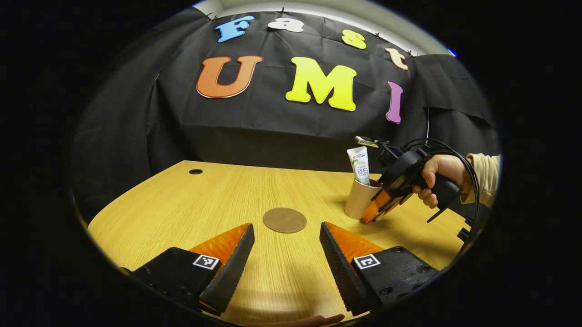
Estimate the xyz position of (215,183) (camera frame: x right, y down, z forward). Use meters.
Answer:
(-0.211, 0.056, 0.388)

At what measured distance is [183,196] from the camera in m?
0.280

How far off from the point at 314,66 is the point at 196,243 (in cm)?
82.3

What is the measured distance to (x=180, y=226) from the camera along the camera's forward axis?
18.6cm

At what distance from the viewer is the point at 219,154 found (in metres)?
0.573

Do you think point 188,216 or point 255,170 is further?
point 255,170

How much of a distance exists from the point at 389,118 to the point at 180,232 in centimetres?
98.9

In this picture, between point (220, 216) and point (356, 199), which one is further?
point (356, 199)

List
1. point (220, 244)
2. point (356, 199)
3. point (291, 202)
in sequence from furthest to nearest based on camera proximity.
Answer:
point (291, 202), point (356, 199), point (220, 244)

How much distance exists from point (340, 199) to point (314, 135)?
34.6cm

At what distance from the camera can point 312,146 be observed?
0.633m

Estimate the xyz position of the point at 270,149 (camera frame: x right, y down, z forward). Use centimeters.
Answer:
(-7.0, -8.5, 60.6)

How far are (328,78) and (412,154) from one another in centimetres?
60.2

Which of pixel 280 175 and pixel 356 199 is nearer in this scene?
pixel 356 199

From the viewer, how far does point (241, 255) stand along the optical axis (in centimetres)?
9.3

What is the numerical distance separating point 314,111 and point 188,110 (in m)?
0.562

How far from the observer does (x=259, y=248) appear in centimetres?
19.0

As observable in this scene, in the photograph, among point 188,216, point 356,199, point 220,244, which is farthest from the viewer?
point 356,199

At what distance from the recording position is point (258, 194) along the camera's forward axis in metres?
0.375

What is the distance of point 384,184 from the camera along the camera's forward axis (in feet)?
0.656

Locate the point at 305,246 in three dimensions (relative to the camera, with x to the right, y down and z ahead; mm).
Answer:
(30, 149, 204)

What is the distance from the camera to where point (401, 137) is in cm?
66.7

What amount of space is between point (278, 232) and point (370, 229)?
0.201m
